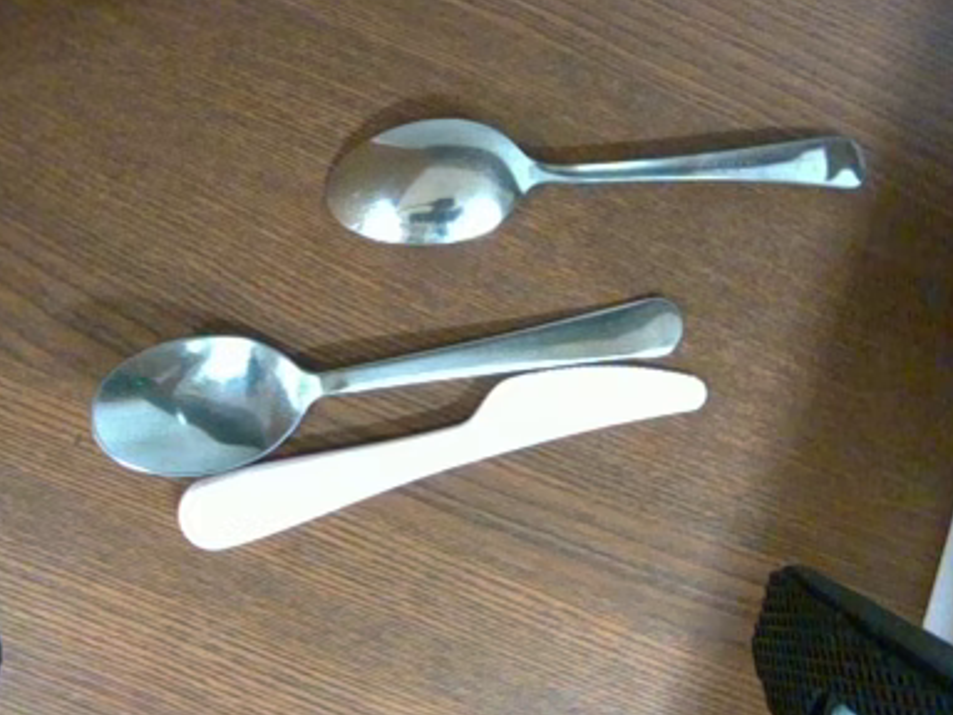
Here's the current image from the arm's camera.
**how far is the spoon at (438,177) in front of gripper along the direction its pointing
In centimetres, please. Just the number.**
19.0

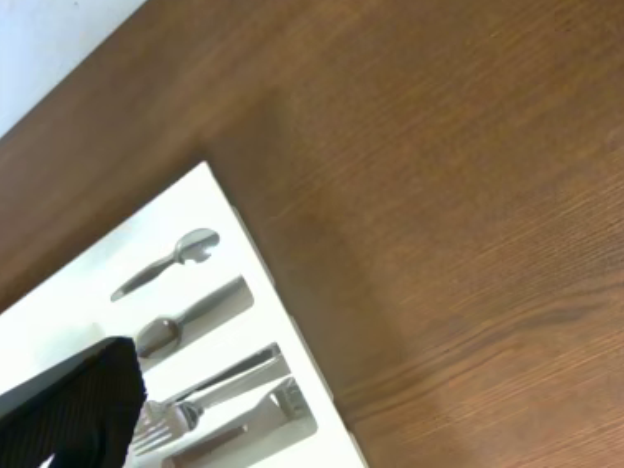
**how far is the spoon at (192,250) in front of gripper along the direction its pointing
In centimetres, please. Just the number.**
32.0

